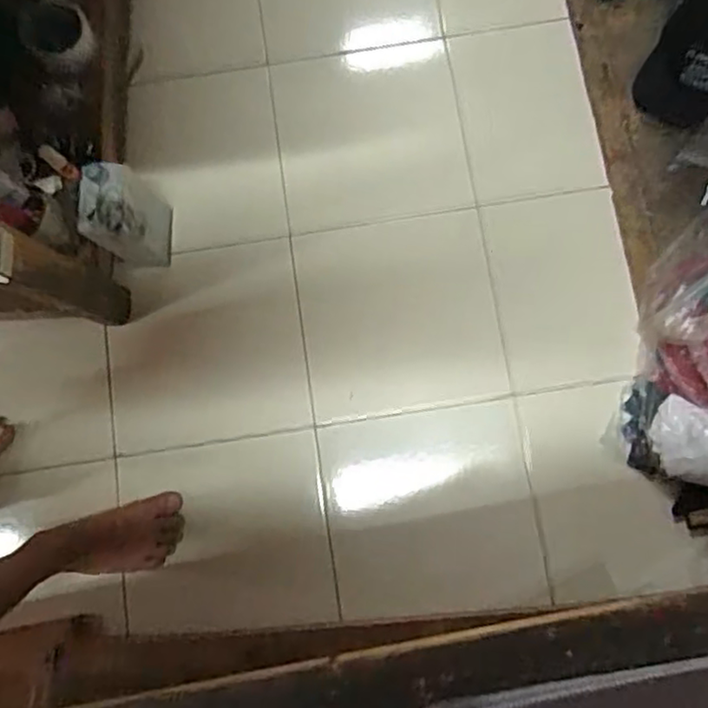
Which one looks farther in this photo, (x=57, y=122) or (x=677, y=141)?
(x=677, y=141)

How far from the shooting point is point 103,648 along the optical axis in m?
0.944

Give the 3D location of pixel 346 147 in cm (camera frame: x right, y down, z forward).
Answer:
(-1.2, -33.5, 103.2)

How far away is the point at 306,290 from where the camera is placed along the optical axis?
1009 mm

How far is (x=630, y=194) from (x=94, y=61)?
83.3cm

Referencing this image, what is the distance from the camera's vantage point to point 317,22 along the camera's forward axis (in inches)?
53.55

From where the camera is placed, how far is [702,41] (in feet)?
3.213

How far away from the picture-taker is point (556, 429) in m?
0.959

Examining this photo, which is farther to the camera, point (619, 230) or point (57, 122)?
point (619, 230)

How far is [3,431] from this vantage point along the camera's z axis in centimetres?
100.0

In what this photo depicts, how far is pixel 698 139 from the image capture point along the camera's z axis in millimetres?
984

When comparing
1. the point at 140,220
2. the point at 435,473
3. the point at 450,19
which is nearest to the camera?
the point at 140,220

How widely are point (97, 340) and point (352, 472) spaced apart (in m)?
0.443

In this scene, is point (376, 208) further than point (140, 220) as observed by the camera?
Yes

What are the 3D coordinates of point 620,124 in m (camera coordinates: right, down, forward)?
(0.436, -0.376, 1.026)

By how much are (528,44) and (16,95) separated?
31.54 inches

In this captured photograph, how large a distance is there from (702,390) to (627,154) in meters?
0.389

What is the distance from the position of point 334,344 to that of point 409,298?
0.135 metres

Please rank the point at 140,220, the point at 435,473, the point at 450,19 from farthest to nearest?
the point at 450,19
the point at 435,473
the point at 140,220

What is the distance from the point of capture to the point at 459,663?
0.486 metres

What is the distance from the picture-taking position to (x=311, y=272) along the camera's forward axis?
101.0 centimetres

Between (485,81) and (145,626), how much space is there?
0.991m

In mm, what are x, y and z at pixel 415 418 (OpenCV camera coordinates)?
(91, 94, 978)
